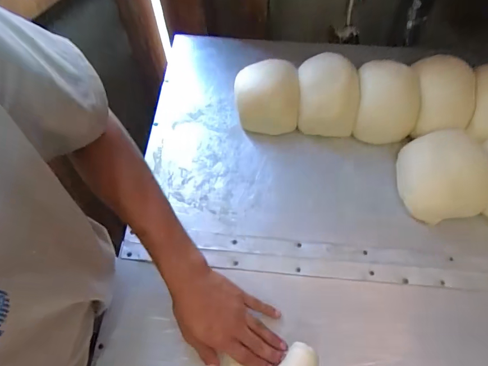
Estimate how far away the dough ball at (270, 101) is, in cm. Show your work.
Endpoints: (268, 59), (268, 134)
Physical size ≈ 12.7 cm
Apparent size = 134 - 59 = 75 px
Focal length ≈ 350 px
Depth = focal length · physical size / apparent size = 350 · 12.7 / 75 = 59.3 cm
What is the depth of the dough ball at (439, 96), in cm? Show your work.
Endpoints: (441, 54), (441, 129)
Physical size ≈ 11.8 cm
Apparent size = 129 - 54 = 75 px
Depth = focal length · physical size / apparent size = 350 · 11.8 / 75 = 55.1 cm
